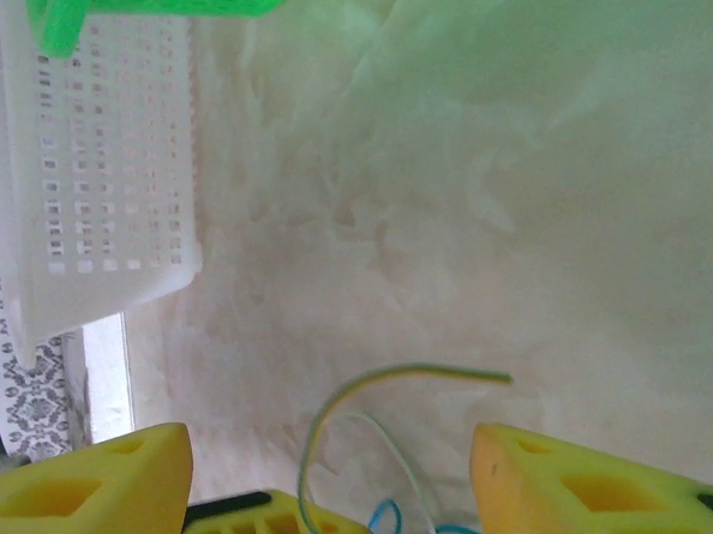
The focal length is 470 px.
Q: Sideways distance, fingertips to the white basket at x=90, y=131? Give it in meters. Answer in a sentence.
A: Lining my fingers up with the white basket at x=90, y=131 takes a sideways move of 0.126 m left.
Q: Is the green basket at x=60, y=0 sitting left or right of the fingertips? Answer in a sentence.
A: To reach the green basket at x=60, y=0, the hand has to go left.
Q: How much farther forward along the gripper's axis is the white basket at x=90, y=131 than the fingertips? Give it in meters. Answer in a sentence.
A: The approach depth from the fingertips to the white basket at x=90, y=131 is about 0.186 m.
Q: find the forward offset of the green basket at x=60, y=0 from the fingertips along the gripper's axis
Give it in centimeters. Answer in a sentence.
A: Only counting the approach direction, the green basket at x=60, y=0 is forward of the fingertip plane by 9.7 cm.
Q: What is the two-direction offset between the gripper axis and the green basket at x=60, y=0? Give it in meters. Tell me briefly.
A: Shift 0.083 m left and 0.084 m up.
